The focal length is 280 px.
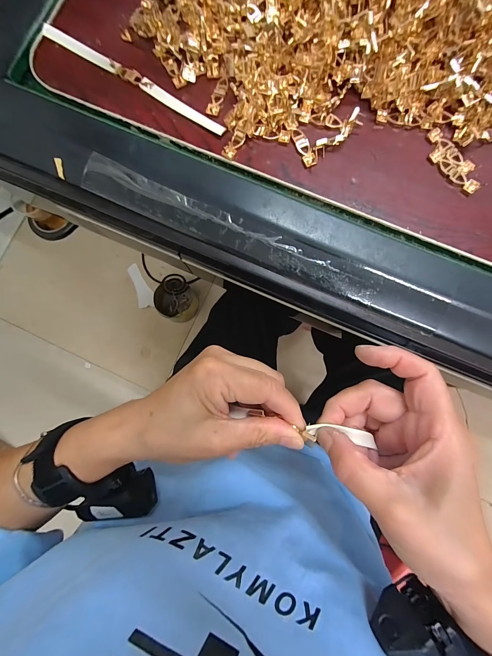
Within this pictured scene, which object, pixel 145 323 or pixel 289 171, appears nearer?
pixel 289 171

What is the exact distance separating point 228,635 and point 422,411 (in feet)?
0.563

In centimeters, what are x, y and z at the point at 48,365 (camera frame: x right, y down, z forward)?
(-80.7, 15.4, 114.0)

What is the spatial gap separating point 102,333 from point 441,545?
1138 mm

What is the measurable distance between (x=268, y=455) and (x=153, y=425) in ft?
0.554

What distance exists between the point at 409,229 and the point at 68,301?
1.112 m

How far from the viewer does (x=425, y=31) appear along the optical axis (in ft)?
0.759

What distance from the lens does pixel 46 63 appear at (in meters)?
0.281

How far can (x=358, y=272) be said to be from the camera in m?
0.247

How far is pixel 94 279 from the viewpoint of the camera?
3.300 feet

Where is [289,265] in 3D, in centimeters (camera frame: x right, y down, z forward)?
(4.0, -5.6, 25.4)

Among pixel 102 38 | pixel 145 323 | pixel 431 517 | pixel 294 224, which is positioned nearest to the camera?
pixel 431 517

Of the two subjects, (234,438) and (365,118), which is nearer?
(234,438)

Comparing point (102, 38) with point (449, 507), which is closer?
point (449, 507)

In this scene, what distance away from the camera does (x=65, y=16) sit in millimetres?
284

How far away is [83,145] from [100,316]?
35.18 inches

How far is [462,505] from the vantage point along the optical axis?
0.494ft

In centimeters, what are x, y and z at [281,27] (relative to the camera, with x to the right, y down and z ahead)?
(3.3, -27.8, 25.7)

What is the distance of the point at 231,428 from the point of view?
0.603 feet

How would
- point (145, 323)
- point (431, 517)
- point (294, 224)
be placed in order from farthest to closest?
point (145, 323)
point (294, 224)
point (431, 517)

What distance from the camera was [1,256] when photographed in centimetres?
107.7

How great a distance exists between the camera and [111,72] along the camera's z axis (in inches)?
10.76

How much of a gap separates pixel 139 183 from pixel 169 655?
13.05 inches
